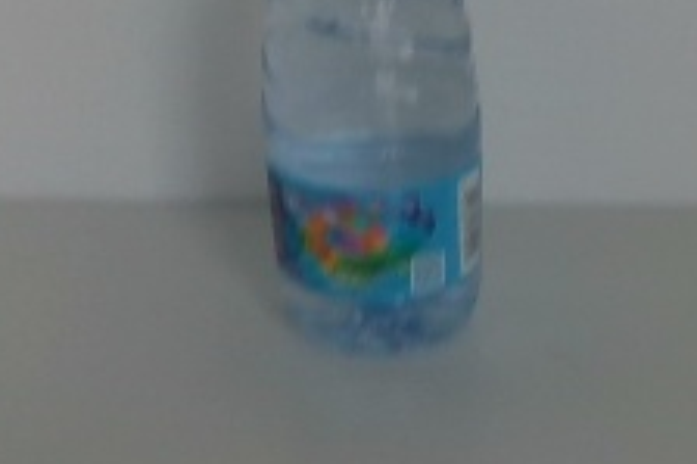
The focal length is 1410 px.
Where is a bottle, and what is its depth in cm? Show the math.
Position in the image: (368, 76)
Edges: (265, 79), (470, 69)
Apparent span = √((470 − 265)² + (79 − 69)²) = 205 px
Real span ≈ 6.0 cm
Depth = focal length × real span ÷ apparent span = 1410 × 6.0 ÷ 205 = 41.3 cm
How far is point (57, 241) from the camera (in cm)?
50.4
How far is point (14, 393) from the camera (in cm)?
41.7
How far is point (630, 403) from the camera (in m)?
0.424
